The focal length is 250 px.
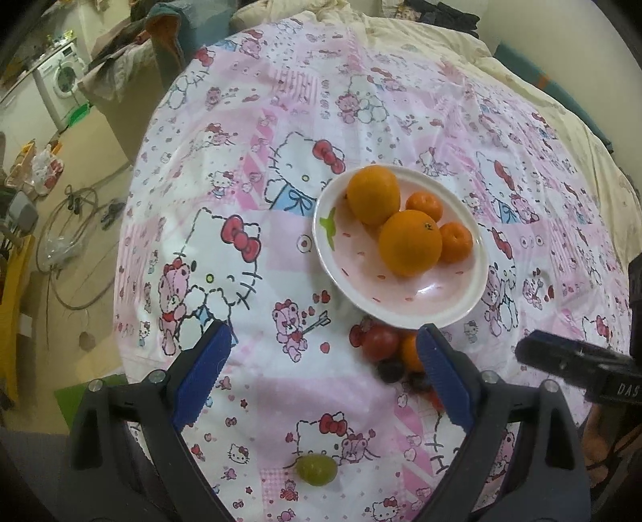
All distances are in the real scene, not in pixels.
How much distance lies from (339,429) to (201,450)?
0.375 ft

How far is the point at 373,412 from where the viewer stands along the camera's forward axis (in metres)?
0.179

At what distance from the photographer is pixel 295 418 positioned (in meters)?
0.166

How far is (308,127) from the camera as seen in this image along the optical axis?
0.307 metres

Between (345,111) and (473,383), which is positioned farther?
(345,111)

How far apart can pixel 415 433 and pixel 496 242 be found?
245mm

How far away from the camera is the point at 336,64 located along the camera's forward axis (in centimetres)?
38.1

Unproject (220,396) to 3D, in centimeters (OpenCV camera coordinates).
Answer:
(-7.8, 10.5, 15.9)

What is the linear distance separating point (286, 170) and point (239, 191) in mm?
63

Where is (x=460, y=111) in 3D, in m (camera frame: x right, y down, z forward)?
(0.294, -0.314, 0.390)

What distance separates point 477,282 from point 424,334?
0.167 meters

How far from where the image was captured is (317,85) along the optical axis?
35.9 cm

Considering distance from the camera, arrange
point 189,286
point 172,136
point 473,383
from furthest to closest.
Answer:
point 172,136
point 189,286
point 473,383

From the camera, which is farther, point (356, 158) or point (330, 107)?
point (330, 107)

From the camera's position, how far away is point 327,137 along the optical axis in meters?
0.305

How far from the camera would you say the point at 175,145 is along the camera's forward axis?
27.7 cm

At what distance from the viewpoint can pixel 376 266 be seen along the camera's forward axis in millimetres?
246

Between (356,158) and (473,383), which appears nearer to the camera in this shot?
(473,383)

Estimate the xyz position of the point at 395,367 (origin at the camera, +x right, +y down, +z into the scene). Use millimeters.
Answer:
(63, 91, 189)

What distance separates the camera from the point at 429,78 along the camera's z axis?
440 mm

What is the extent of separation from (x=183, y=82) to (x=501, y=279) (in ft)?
1.690

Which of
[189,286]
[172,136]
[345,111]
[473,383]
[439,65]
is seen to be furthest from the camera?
[439,65]

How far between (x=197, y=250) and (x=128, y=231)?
0.456ft
